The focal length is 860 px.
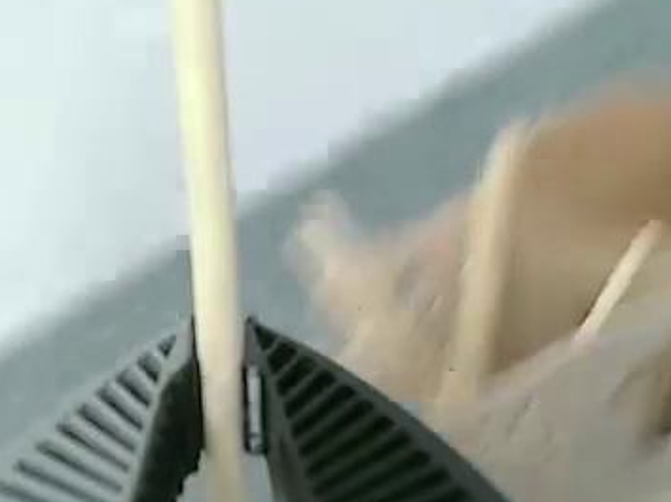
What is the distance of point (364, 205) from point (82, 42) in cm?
19.6

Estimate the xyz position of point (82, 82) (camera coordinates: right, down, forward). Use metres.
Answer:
(-0.148, -0.098, 0.490)

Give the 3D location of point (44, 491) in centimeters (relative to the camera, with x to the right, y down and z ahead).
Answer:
(-3.0, 2.5, 9.0)

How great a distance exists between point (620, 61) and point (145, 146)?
1.115ft

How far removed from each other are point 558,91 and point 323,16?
17.4 centimetres

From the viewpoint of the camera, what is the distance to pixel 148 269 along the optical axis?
527mm

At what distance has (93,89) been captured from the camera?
498mm

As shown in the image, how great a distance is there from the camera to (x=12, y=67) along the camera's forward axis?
0.461 meters

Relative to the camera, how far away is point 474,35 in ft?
2.143

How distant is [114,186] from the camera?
1.775 feet

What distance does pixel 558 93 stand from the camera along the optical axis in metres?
0.600

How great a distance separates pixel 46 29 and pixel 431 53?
29.0cm

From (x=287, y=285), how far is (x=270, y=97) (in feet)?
0.460

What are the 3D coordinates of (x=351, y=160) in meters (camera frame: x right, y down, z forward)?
(0.011, -0.060, 0.565)

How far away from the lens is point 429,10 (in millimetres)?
608

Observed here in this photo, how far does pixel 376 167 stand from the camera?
1.837 feet

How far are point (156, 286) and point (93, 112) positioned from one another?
0.112m

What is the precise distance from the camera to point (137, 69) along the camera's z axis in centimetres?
50.7
